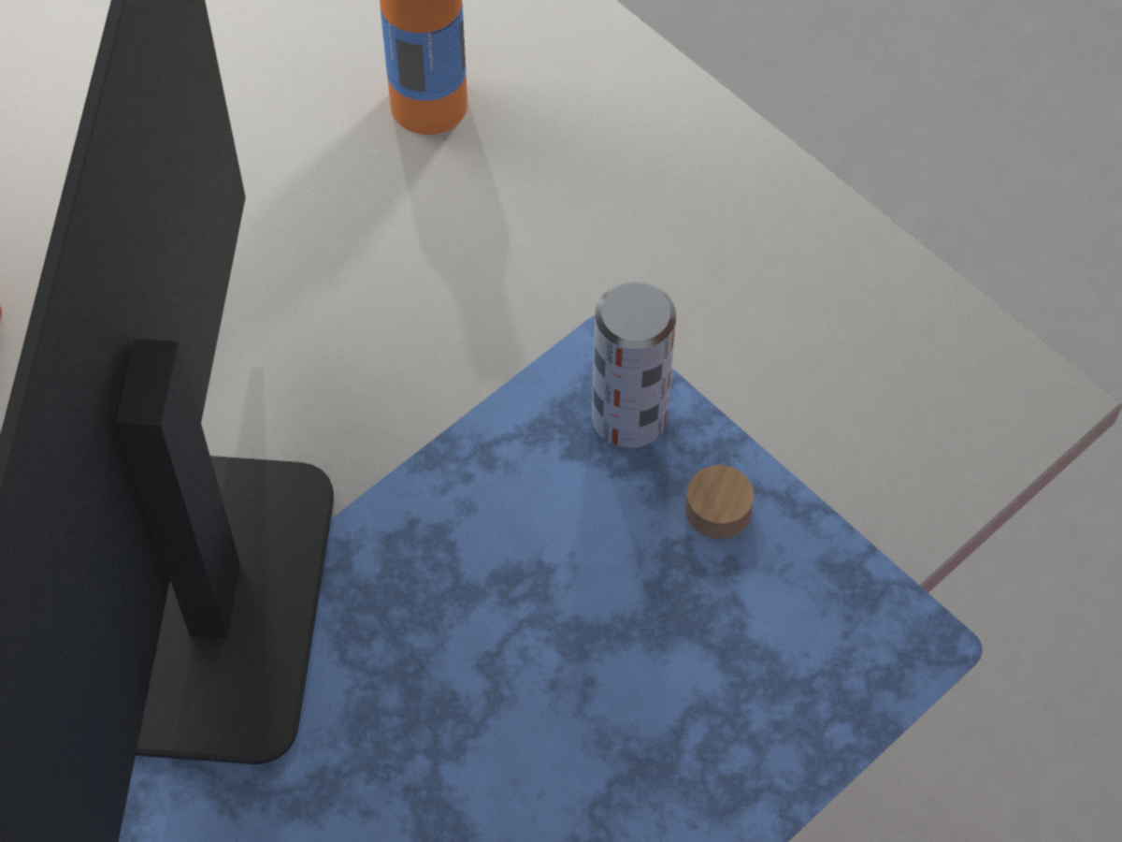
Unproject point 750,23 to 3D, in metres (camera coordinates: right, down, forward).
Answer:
(0.243, -0.510, 2.680)

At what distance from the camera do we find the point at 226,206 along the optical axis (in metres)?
1.40

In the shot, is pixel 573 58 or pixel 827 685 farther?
pixel 573 58

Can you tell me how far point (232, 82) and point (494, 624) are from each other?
0.51 meters

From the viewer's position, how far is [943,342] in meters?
1.50

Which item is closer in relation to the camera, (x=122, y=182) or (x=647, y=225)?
(x=122, y=182)

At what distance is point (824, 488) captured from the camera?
1438 mm

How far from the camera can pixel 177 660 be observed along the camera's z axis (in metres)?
1.36

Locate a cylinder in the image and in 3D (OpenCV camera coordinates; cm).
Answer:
[719,501], at (10.7, 5.5, 140.5)

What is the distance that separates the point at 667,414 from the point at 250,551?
301 millimetres

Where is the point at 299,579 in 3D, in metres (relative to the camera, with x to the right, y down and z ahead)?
(-0.174, 0.106, 1.388)

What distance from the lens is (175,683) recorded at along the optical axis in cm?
134.9

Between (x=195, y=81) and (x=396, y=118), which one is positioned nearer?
(x=195, y=81)

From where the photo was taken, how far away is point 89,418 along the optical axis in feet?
3.56

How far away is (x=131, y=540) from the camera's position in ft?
3.92

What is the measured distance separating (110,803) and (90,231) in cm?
34.0

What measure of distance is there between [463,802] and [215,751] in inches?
6.33

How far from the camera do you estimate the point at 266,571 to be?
4.563 ft
